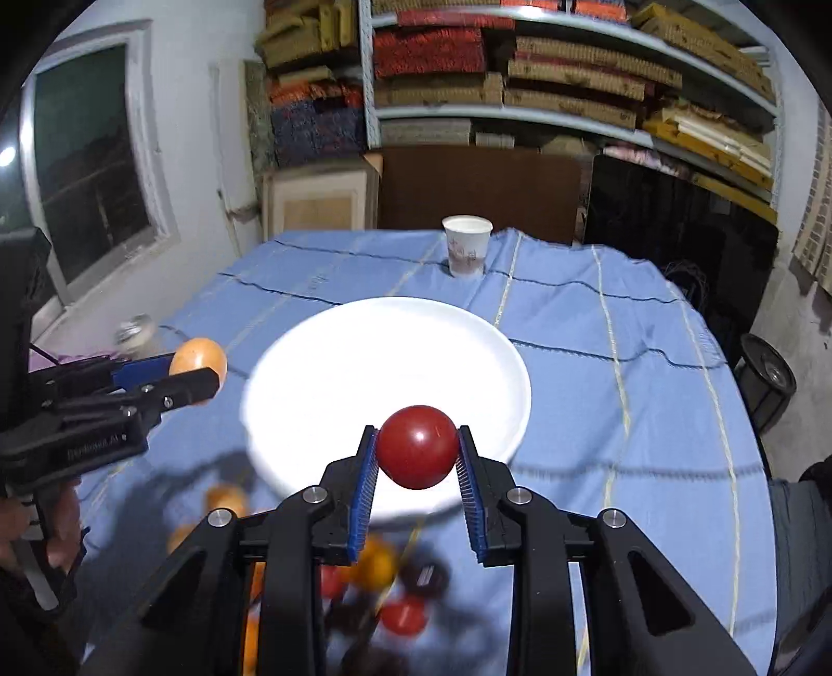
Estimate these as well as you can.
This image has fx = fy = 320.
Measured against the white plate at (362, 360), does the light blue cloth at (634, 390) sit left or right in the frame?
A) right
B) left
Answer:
A)
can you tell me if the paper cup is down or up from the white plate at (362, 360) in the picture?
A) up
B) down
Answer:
A)
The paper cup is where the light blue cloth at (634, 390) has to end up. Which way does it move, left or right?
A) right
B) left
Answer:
B)
